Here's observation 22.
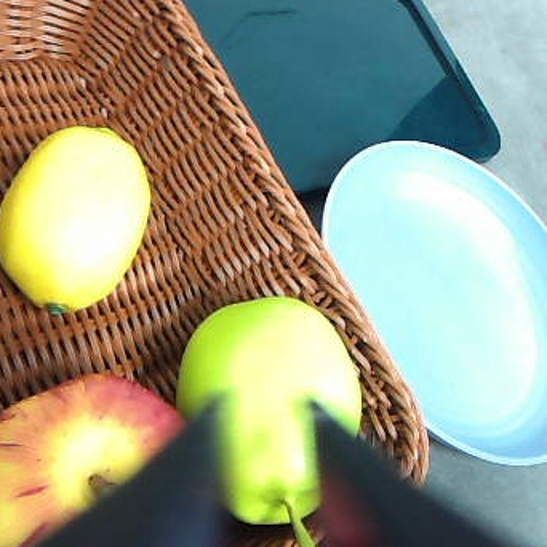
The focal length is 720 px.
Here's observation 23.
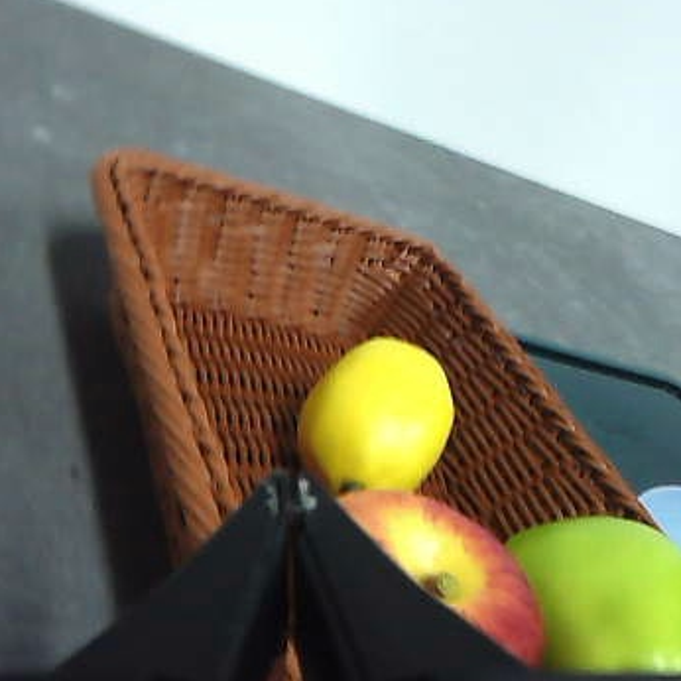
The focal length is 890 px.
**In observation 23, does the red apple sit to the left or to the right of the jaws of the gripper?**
Right.

